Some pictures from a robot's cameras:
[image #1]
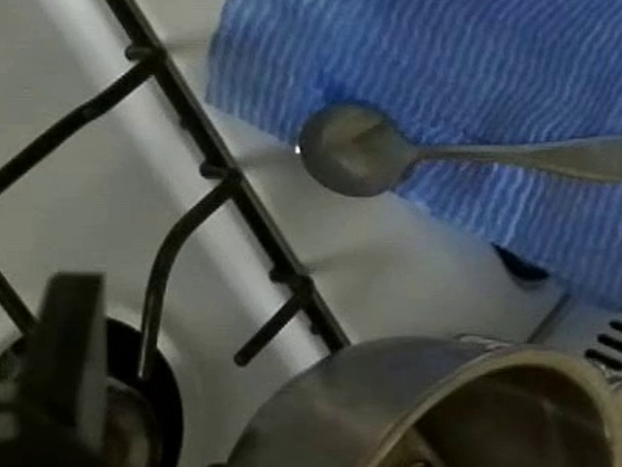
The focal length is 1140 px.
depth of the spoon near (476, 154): 53 cm
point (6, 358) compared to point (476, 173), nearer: point (6, 358)
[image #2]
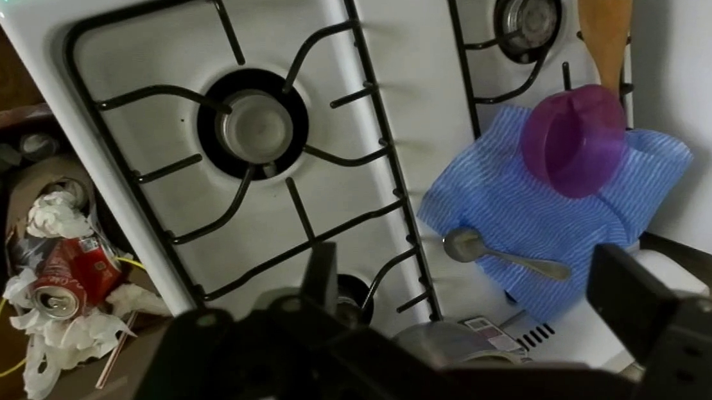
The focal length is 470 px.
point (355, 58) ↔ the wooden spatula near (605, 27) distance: 29 cm
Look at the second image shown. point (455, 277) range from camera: 56 cm
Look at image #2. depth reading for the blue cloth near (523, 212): 54 cm
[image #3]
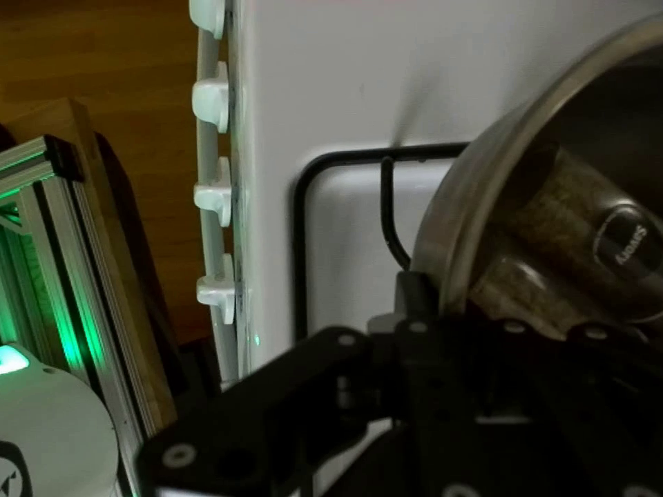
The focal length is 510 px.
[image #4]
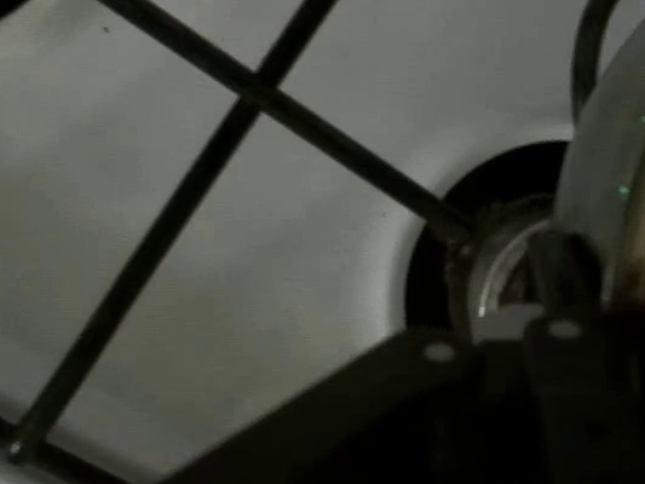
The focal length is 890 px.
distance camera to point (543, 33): 26 cm
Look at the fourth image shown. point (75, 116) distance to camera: 26 cm
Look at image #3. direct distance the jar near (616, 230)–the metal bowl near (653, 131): 4 cm
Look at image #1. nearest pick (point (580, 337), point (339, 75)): point (339, 75)
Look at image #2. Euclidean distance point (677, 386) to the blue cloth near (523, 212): 48 cm
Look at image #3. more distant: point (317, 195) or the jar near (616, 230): point (317, 195)
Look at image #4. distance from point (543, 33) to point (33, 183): 16 cm
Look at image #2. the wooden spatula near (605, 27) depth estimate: 51 cm
